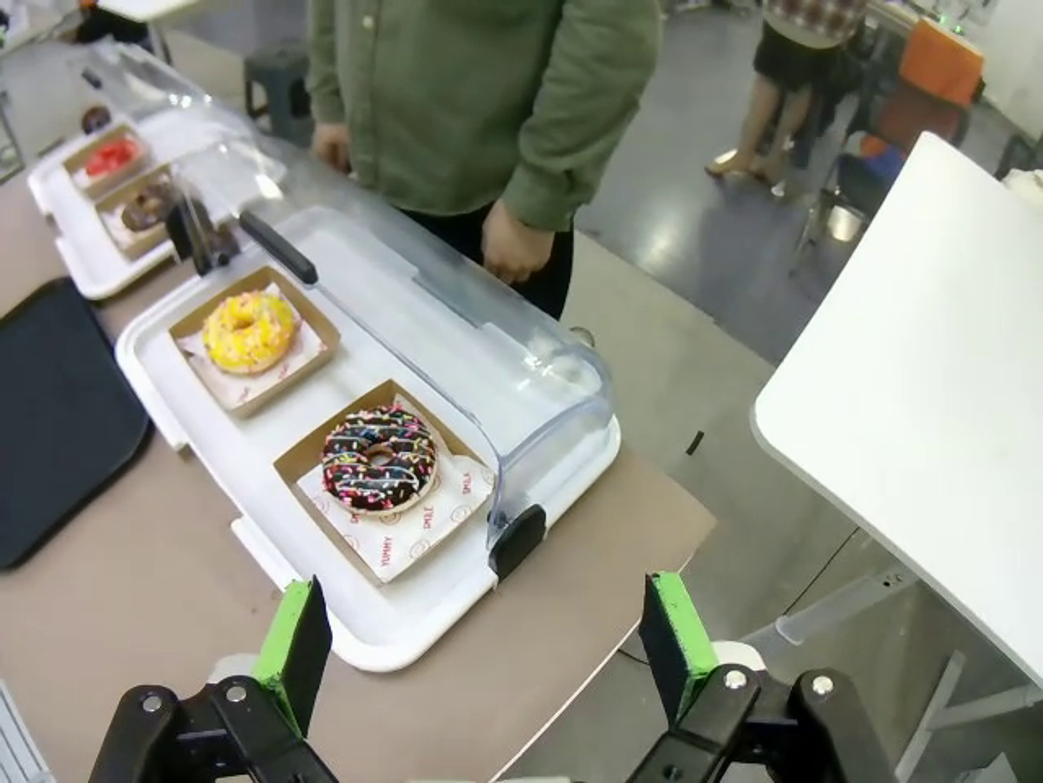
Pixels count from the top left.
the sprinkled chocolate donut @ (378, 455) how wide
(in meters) The sprinkled chocolate donut @ (378, 455): about 0.091 m.
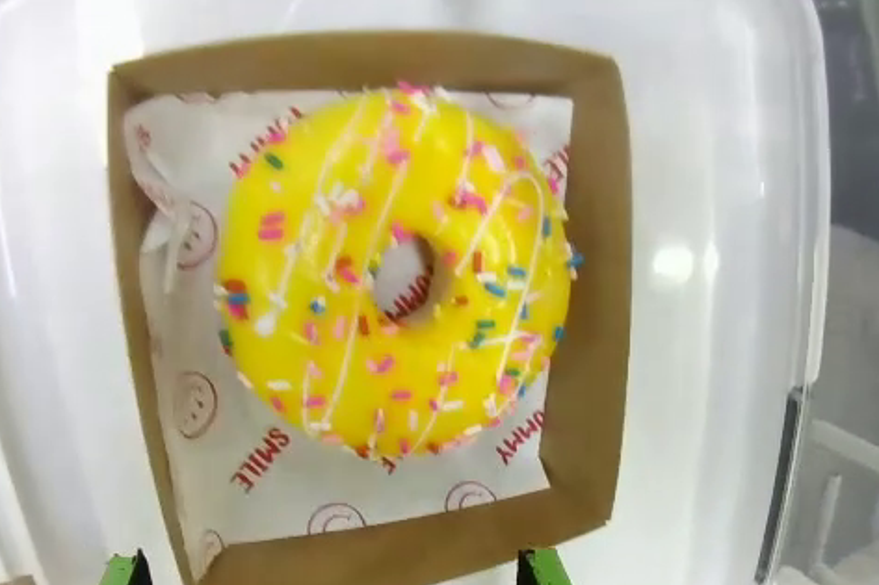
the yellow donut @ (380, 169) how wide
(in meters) The yellow donut @ (380, 169): about 0.088 m.
